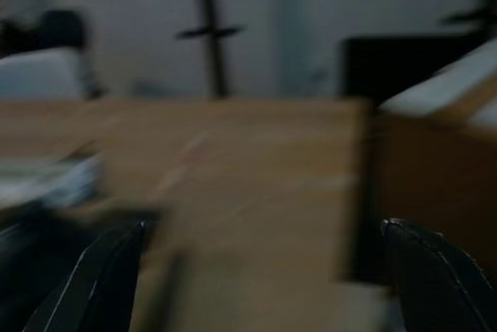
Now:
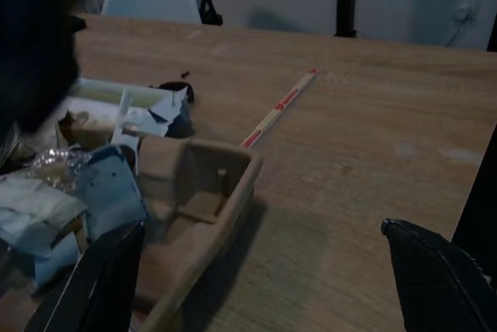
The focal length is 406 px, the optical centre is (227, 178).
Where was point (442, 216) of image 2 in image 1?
[331, 232]
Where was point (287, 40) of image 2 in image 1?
[175, 106]
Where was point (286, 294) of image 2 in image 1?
[220, 322]
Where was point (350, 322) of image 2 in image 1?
[278, 331]
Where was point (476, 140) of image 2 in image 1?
[344, 168]
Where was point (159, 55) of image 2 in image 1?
[53, 131]
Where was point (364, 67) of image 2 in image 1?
[246, 122]
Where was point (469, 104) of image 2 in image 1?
[333, 141]
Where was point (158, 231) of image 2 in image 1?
hidden
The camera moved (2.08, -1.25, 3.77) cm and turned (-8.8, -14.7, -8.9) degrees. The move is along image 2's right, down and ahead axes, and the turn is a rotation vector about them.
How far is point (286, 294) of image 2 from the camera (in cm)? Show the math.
In image 1: (220, 322)
Lens distortion: small
Corrected for the turn = (220, 322) rotated by (8.8, 14.7, 8.9) degrees = (307, 263)
Shift in y = 263 - 294 = -31 px
Pixels from centre = 263 - 178 = 85 px
Depth = (focal length · move down - pixels from centre · move ahead) / shift = (406 · (-1.25) - 85 · 3.77) / (-31) = (-507.5 - 320.45) / (-31) = -827.95 / (-31) = 26.7 cm
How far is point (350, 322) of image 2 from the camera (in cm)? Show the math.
In image 1: (278, 331)
Lens distortion: small
Corrected for the turn = (278, 331) rotated by (8.8, 14.7, 8.9) degrees = (364, 284)
Shift in y = 284 - 322 = -38 px
Pixels from centre = 284 - 178 = 106 px
Depth = (focal length · move down - pixels from centre · move ahead) / shift = (406 · (-1.25) - 106 · 3.77) / (-38) = (-507.5 - 399.62) / (-38) = -907.12 / (-38) = 23.9 cm
